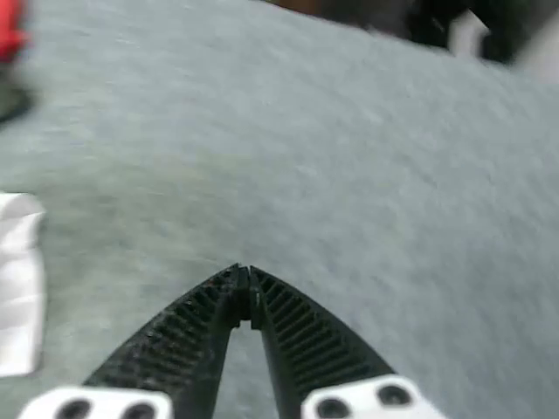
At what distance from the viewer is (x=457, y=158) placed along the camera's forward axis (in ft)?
1.217

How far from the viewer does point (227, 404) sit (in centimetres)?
31.8

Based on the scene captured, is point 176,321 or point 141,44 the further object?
point 141,44

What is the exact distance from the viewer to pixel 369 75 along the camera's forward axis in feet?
1.303

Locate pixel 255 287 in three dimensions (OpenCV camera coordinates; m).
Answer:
(-0.006, 0.026, 0.122)

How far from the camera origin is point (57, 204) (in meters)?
0.366

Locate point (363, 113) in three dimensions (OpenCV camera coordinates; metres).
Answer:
(0.087, -0.089, 0.386)

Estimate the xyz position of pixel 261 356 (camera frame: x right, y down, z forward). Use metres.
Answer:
(-0.011, 0.125, 0.326)

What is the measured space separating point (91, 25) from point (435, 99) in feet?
1.185

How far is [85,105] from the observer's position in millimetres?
393

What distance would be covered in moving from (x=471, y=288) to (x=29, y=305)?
14.88 inches

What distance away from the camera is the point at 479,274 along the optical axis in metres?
0.341

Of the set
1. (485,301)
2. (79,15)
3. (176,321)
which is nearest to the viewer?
(176,321)

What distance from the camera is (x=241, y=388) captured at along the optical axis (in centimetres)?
32.1

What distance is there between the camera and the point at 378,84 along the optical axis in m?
0.394

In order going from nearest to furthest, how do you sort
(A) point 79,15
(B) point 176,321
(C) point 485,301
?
(B) point 176,321 → (C) point 485,301 → (A) point 79,15

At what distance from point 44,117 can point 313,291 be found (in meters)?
0.307

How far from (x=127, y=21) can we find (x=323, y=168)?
260mm

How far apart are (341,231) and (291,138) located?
10.2cm

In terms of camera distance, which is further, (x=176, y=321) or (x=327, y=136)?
(x=327, y=136)

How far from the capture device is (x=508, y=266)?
34.3 cm

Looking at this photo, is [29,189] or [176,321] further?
[29,189]

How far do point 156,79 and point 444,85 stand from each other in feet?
0.936
